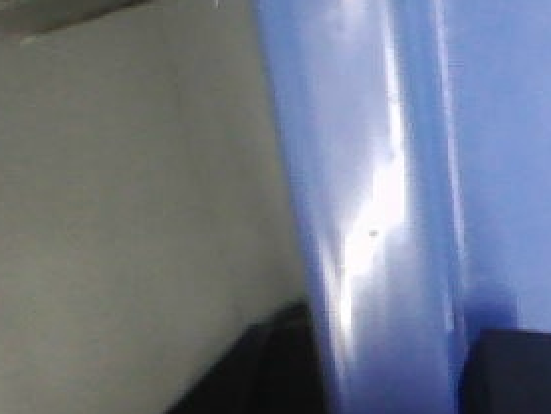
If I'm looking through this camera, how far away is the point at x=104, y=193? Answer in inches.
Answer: 38.3 in
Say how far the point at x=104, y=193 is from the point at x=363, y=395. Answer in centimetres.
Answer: 89.8 cm
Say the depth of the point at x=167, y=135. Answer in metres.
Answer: 1.034 m
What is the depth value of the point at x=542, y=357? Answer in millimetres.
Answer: 102 mm
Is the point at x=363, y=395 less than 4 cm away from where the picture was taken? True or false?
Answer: False
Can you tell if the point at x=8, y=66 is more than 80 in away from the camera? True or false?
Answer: False
